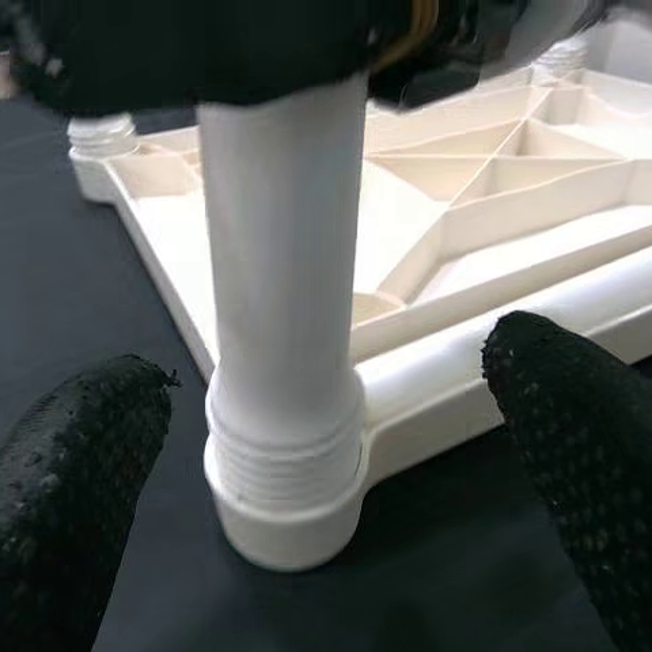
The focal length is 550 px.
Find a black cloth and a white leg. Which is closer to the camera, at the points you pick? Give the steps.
Black cloth: at (0, 284), depth ~ 35.2 cm
White leg: at (281, 159), depth ~ 11.2 cm
Depths: 11.2 < 35.2
Closer: white leg
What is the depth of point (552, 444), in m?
0.079
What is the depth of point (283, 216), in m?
0.120
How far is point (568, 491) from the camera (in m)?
0.075
